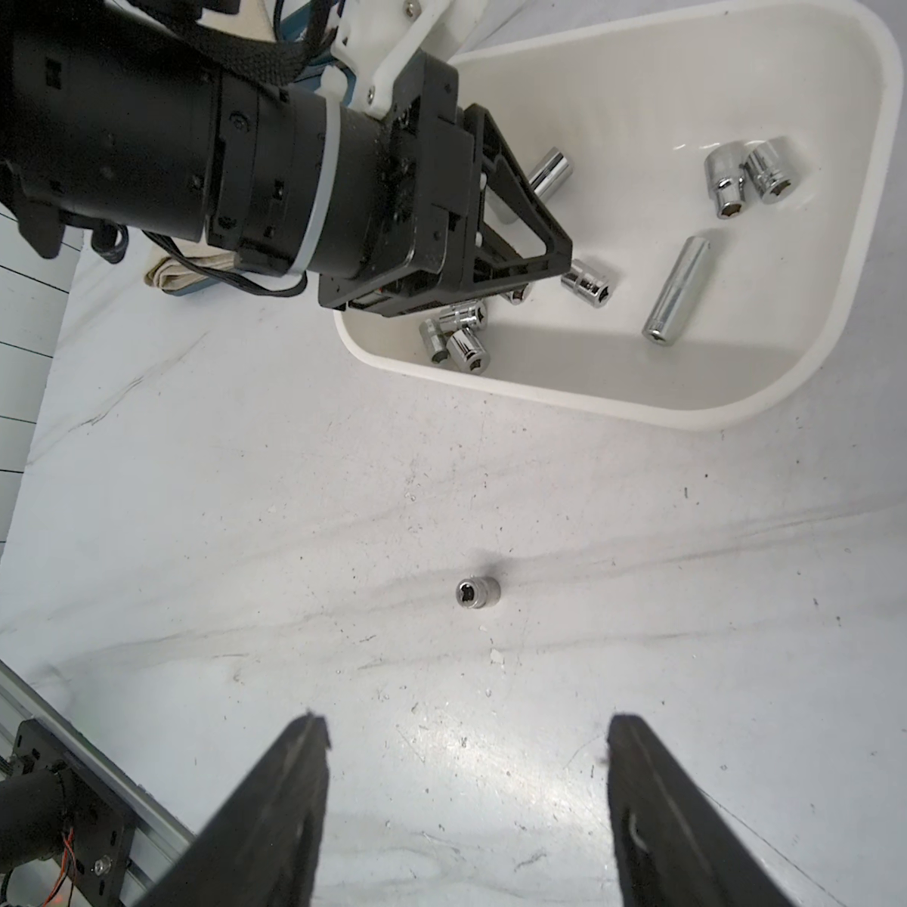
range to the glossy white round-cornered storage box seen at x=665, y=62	0.23 m.
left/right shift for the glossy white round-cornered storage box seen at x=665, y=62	Right 0.09 m.
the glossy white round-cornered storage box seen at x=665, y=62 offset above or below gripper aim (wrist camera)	Up 0.13 m.
